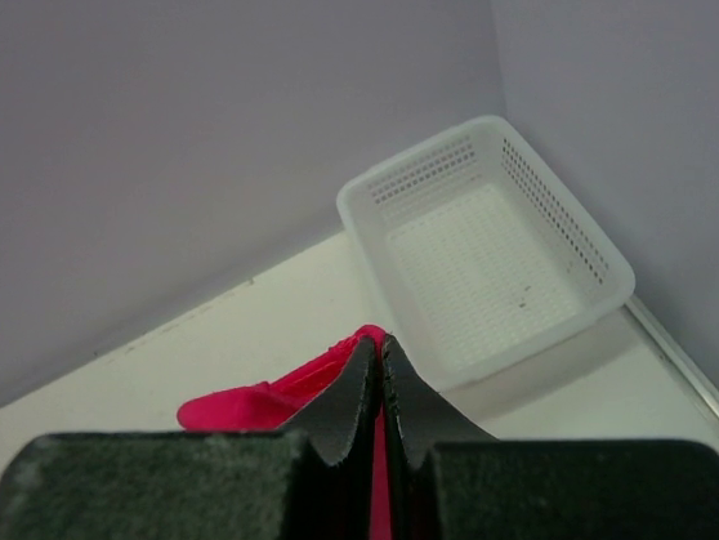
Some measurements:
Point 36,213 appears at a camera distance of 0.68 meters.
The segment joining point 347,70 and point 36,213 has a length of 0.45 meters.
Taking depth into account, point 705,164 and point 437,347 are 0.36 meters apart.
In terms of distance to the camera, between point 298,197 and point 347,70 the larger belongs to point 298,197.
